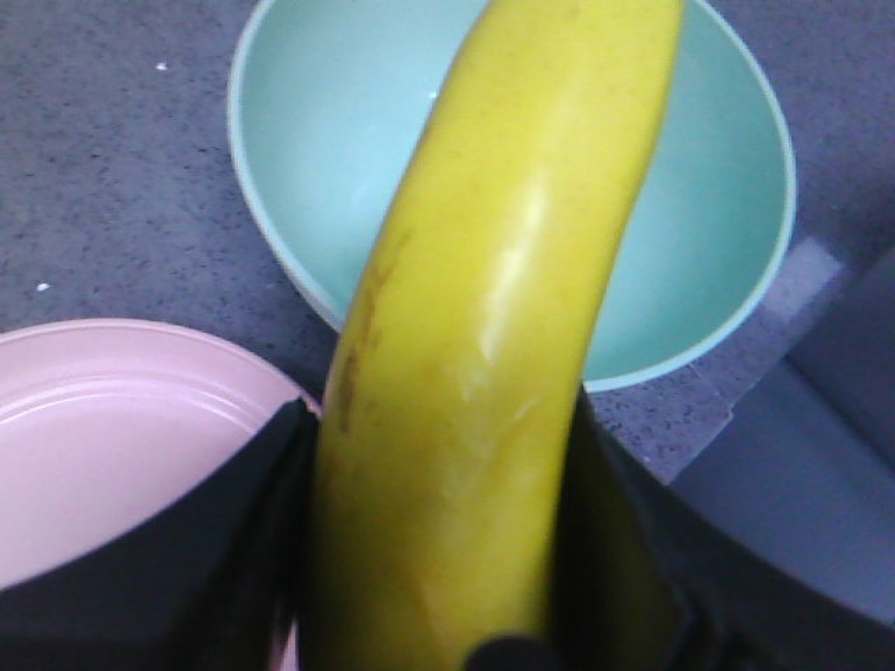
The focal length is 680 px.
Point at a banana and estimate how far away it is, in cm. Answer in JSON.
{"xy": [490, 351], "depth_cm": 9.3}
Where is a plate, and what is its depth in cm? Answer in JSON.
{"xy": [113, 448], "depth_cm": 25.4}
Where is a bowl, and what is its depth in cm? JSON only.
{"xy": [301, 155], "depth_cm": 27.1}
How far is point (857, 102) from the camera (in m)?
0.409
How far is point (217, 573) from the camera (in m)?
0.071
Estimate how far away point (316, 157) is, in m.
0.281
